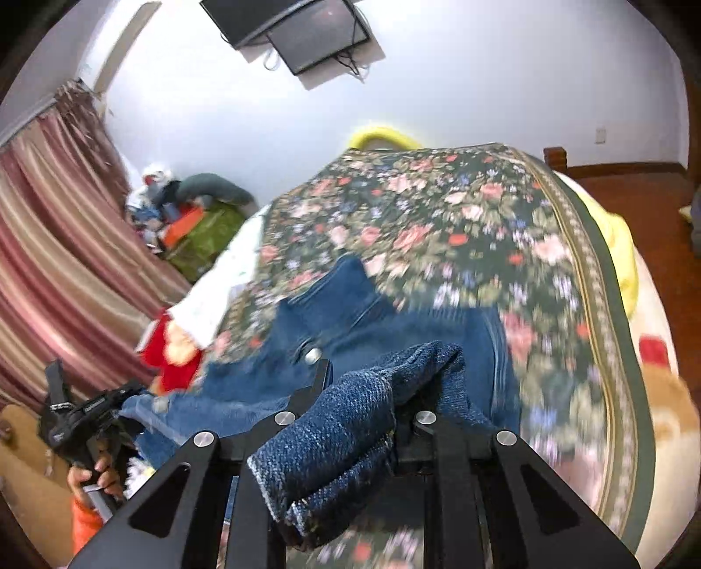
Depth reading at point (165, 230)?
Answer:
134.0 cm
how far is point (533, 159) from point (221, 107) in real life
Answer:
153.7 cm
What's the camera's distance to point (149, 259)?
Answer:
144.9 cm
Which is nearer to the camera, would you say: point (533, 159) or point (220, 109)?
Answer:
point (533, 159)
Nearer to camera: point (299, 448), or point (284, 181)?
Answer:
point (299, 448)
